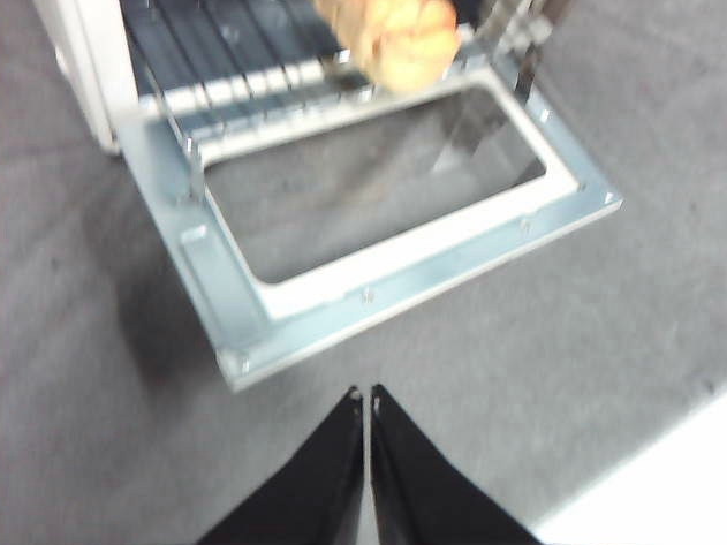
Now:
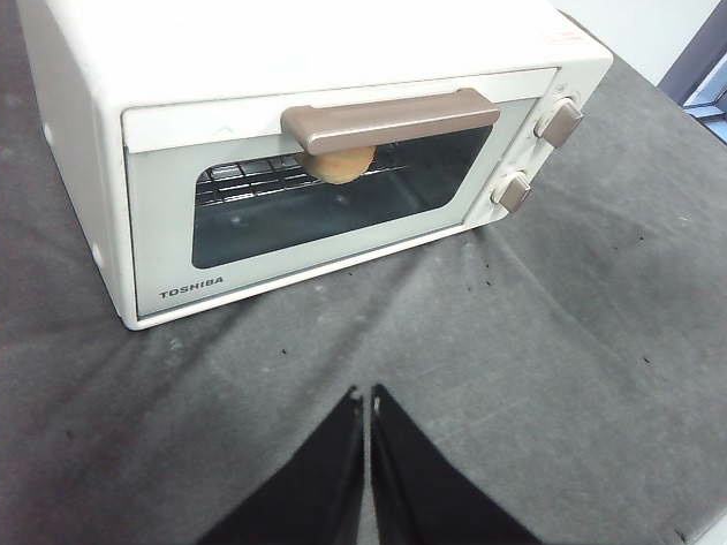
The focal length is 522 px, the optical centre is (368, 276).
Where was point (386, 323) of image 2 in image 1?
[401, 159]
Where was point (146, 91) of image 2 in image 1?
out of view
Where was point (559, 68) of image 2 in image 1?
out of view
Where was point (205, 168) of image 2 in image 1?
out of view
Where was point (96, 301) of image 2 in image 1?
[74, 124]
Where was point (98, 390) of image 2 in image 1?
[82, 218]
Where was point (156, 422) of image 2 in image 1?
[146, 253]
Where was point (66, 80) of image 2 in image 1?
out of view
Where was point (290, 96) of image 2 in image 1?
out of view
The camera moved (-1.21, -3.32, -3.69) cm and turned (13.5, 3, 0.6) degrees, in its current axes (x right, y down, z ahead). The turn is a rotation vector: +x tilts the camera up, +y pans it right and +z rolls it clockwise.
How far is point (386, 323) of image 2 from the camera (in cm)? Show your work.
In image 1: (401, 159)
Lens distortion: small
With the camera's turn undone = (401, 159) rotated by (-13.5, -3, -0.6) degrees = (372, 284)
Parallax in y = 284 - 323 = -39 px
Pixels from centre = 284 - 276 = 8 px
Depth = (focal length * move down - pixels from centre * move ahead) / parallax = (522 * (-3.32) - 8 * (-3.69)) / (-39) = (-1733.04 - (-29.52)) / (-39) = -1703.52 / (-39) = 43.7 cm
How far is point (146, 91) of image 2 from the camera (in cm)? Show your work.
In image 1: out of view, so can't triangulate
Depth: about 21.8 cm
